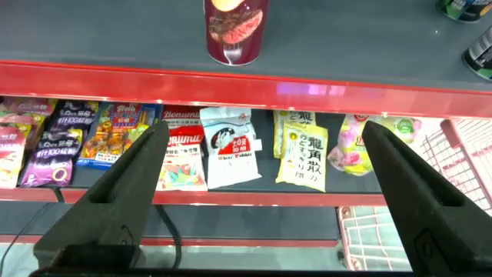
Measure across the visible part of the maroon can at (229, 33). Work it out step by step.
True size: about 6.1 cm
Endpoints: (206, 33), (263, 33)
Size in pixels = 263 - 206 = 57 px
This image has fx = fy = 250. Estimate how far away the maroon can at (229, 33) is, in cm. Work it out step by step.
Distance = focal length * true size / size in pixels = 250 * 6.1 / 57 = 26.8 cm
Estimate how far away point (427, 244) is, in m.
0.08
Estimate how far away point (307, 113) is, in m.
0.77
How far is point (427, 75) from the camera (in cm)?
31.3
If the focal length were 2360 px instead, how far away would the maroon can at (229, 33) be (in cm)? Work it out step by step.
Distance = focal length * true size / size in pixels = 2360 * 6.1 / 57 = 252.6 cm
